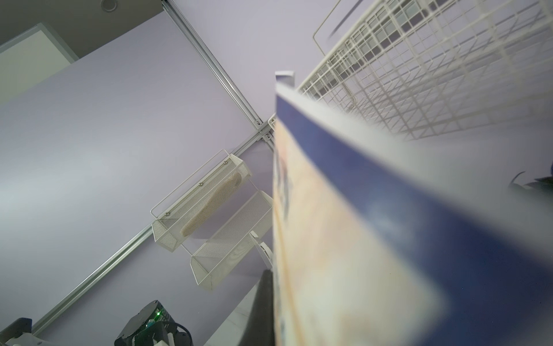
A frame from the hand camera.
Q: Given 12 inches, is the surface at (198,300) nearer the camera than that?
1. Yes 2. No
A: 2. No
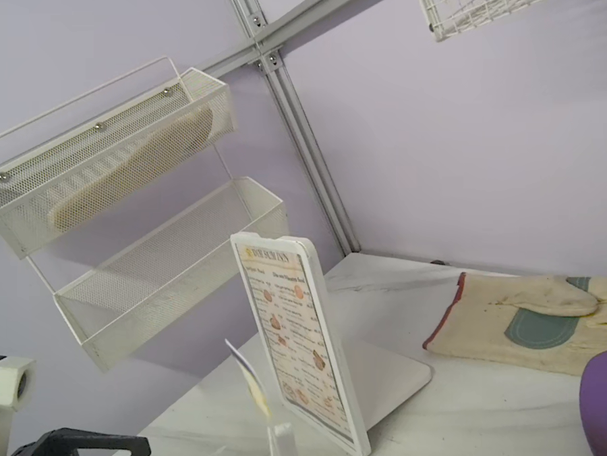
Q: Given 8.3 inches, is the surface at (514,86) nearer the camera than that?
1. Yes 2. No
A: 2. No
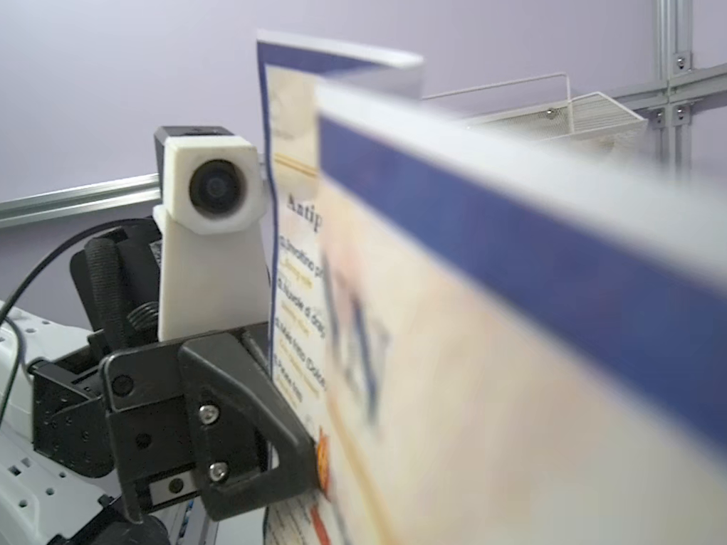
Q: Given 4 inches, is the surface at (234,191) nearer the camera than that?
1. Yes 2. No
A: 2. No
